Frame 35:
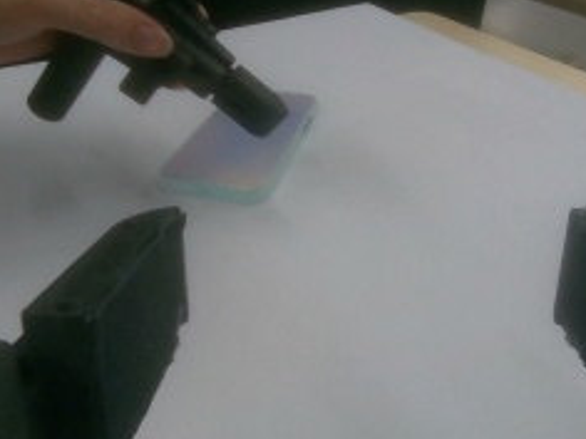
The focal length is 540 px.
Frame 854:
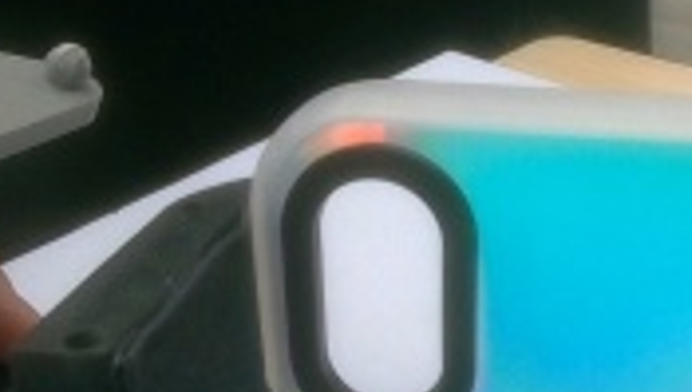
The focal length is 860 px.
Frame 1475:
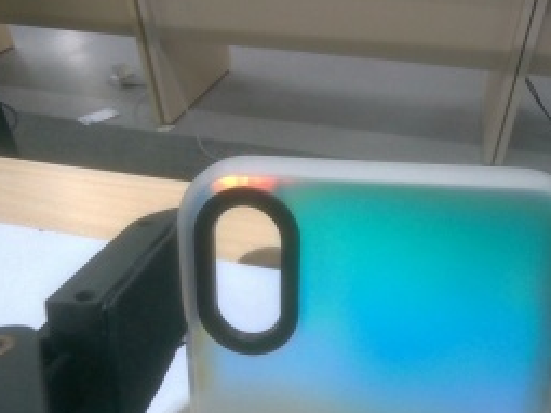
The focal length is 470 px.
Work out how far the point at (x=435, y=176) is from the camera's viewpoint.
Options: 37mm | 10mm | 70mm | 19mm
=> 70mm
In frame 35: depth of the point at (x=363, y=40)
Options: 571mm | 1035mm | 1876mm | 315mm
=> 571mm
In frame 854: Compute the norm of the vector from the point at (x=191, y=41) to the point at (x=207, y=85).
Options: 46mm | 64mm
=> 64mm
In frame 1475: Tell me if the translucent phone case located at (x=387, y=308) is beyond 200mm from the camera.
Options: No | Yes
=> No
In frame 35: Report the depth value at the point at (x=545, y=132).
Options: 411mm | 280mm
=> 411mm
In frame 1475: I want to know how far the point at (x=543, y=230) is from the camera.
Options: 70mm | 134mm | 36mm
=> 70mm
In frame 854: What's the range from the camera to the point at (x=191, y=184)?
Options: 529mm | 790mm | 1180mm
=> 529mm
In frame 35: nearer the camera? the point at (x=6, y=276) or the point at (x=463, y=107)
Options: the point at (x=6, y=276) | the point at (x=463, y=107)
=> the point at (x=6, y=276)
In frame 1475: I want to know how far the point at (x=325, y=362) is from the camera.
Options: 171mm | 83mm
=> 83mm
